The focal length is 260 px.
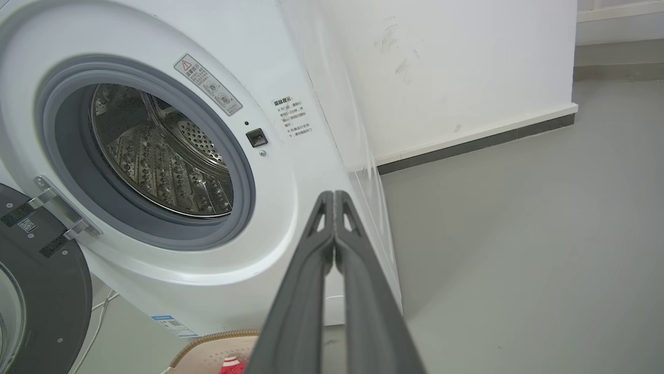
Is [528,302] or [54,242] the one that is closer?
[54,242]

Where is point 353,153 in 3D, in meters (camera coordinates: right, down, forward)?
(0.040, -0.054, 0.447)

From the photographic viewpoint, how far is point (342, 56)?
723 millimetres

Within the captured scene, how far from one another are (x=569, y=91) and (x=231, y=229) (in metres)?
1.080

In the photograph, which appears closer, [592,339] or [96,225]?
[592,339]

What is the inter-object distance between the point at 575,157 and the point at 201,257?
103.6 cm

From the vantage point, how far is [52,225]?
0.423m

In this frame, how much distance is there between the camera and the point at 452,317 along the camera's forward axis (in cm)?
52.2

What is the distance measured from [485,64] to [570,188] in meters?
0.437

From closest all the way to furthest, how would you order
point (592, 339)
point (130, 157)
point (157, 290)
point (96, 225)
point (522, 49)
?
1. point (592, 339)
2. point (96, 225)
3. point (157, 290)
4. point (130, 157)
5. point (522, 49)

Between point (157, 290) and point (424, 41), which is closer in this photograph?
point (157, 290)

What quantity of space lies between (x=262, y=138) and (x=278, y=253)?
0.211 meters

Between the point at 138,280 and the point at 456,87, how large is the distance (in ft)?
3.353

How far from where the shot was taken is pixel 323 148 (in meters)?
0.320

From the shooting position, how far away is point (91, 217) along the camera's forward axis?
1.531 ft

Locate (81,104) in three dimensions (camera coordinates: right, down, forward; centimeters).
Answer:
(-40.4, -12.9, 39.7)

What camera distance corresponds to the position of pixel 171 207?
56.9 cm

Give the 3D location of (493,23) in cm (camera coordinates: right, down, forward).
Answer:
(47.7, -46.8, 72.3)

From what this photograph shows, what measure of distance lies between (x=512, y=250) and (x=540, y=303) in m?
0.133

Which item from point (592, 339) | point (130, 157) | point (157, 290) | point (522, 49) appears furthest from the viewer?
point (522, 49)

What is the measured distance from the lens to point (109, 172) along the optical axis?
488 millimetres

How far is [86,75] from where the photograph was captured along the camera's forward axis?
305 mm

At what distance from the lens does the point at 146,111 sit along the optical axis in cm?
69.6
